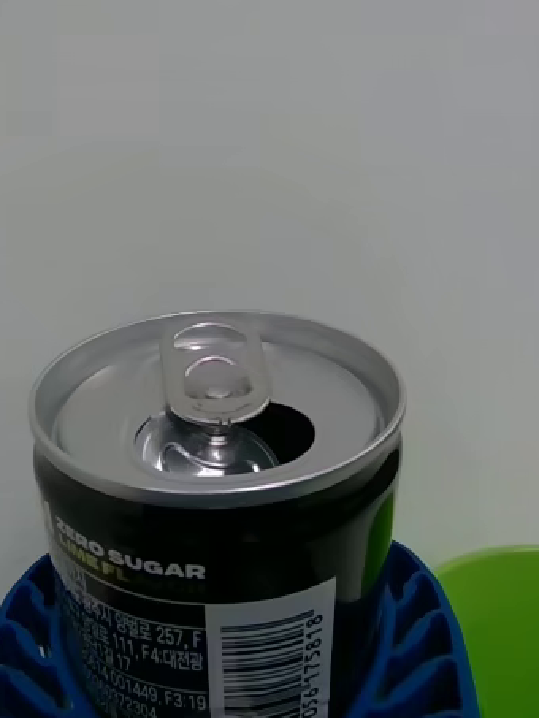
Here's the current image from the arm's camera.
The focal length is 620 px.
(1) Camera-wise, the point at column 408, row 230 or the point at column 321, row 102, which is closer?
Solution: the point at column 321, row 102
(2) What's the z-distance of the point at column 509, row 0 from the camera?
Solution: 29.0 cm
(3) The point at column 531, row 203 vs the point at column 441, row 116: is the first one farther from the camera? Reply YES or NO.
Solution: YES
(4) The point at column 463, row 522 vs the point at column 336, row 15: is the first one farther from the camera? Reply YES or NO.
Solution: YES
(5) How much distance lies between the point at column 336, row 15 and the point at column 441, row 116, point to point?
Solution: 7.0 cm
